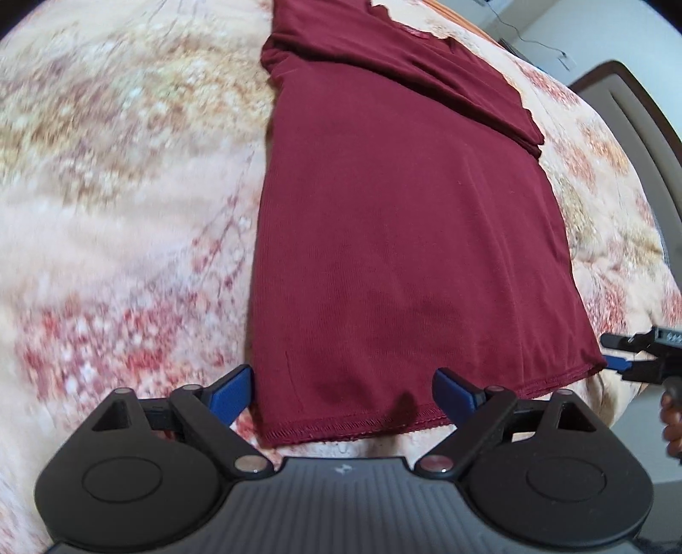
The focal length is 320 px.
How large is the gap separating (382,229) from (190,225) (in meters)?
0.110

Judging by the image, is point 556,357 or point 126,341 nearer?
point 126,341

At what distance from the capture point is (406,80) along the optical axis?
0.276 meters

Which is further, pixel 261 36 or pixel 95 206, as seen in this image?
pixel 261 36

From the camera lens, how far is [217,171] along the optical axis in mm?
156

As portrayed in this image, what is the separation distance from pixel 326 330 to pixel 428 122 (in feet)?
0.768

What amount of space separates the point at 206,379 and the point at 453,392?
10.2 cm

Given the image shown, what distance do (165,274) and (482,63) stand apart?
1.828 ft

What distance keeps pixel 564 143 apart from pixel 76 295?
2.725ft

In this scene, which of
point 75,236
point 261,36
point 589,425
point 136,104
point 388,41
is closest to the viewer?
point 589,425

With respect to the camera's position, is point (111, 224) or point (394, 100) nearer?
point (111, 224)

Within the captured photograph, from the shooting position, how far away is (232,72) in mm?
183

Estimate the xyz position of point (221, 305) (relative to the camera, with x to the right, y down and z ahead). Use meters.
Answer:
(-0.056, 0.004, 0.138)

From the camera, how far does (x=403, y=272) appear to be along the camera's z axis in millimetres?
186

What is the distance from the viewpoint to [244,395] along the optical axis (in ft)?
0.403

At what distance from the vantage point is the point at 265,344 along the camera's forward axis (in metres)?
0.141

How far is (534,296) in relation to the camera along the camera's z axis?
0.253 m

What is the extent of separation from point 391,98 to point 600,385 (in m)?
0.427

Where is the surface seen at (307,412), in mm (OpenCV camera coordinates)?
(-17, 55, 140)

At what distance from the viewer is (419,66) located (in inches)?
12.33

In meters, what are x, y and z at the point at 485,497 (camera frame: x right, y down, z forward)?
(0.028, 0.039, 0.048)

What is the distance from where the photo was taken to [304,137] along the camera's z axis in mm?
185

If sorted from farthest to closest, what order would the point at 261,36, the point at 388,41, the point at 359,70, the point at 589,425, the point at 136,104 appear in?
the point at 388,41, the point at 359,70, the point at 261,36, the point at 136,104, the point at 589,425
